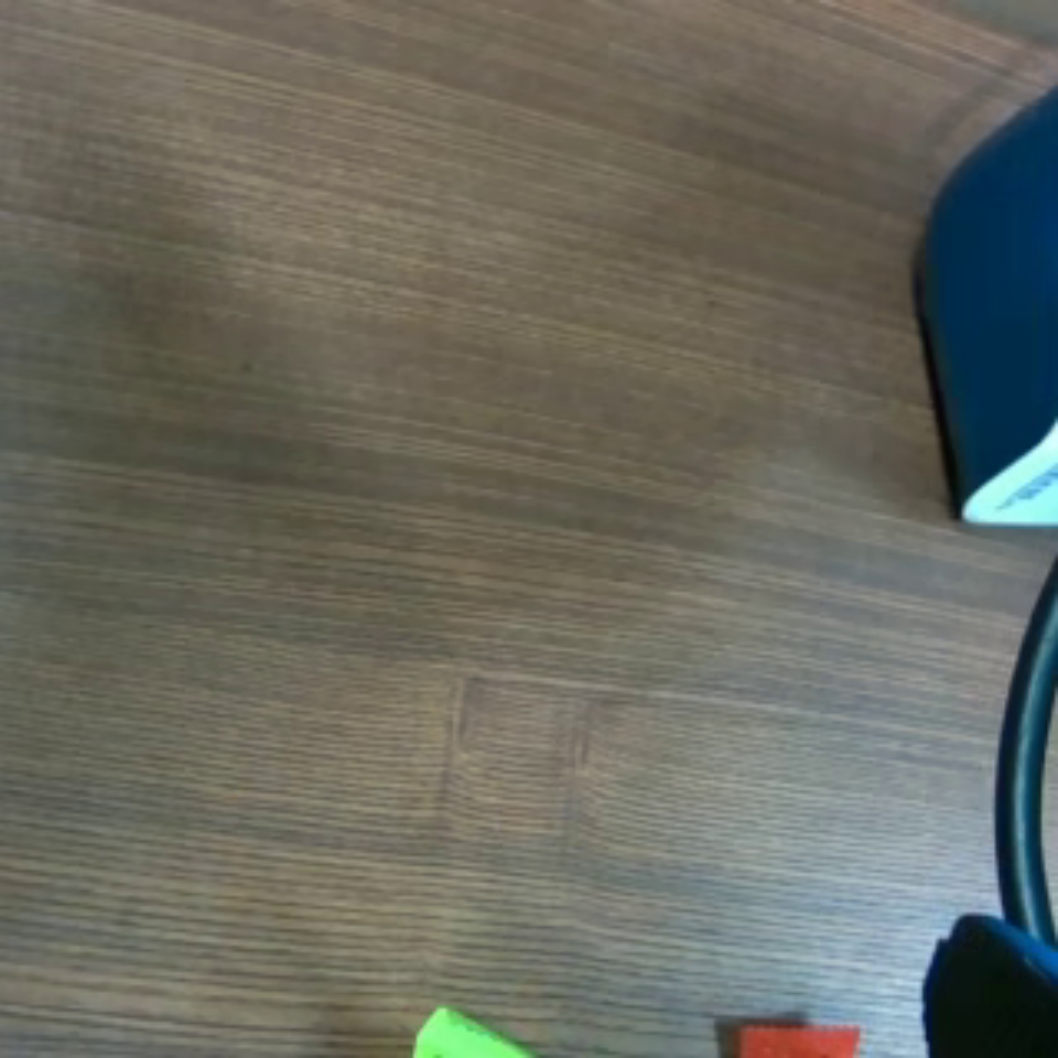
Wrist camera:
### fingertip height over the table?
About 18.3 centimeters.

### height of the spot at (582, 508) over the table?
About 0.0 centimeters.

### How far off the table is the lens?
About 28.0 centimeters.

